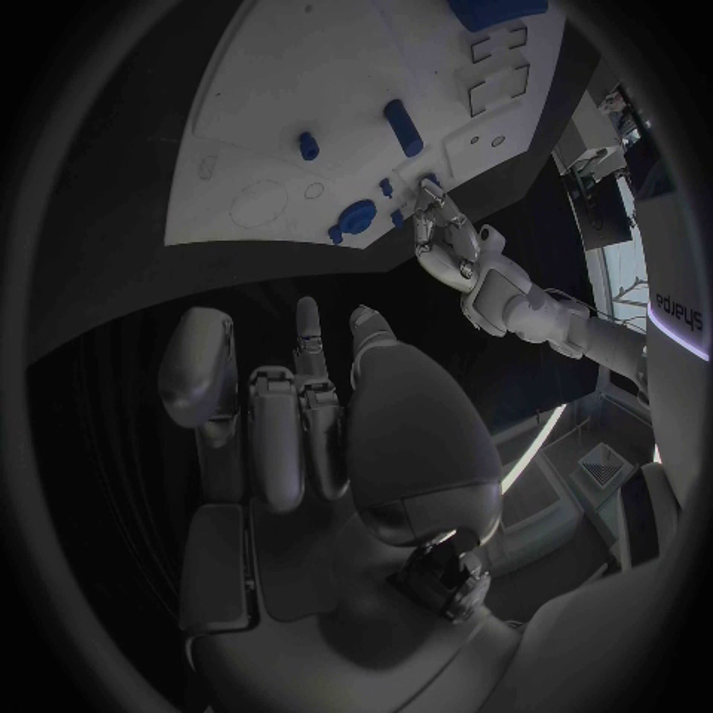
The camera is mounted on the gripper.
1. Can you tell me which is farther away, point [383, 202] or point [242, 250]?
point [383, 202]
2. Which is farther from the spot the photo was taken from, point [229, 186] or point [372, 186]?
point [372, 186]
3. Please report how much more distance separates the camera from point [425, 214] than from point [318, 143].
12.5 cm
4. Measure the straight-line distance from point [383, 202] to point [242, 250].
22.1 cm
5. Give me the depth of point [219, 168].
10.6 cm
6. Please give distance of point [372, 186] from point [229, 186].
17.7 cm
